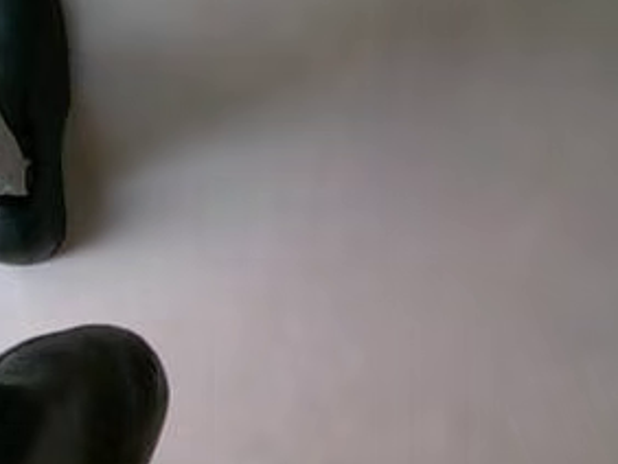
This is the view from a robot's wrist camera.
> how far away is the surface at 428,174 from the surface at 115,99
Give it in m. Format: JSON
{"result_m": 0.218}
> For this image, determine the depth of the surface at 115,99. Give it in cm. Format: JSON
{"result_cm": 59.8}
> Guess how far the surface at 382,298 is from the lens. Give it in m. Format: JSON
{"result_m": 0.637}
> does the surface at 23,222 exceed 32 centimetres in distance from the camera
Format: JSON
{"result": true}
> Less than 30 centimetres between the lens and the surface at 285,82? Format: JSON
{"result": false}
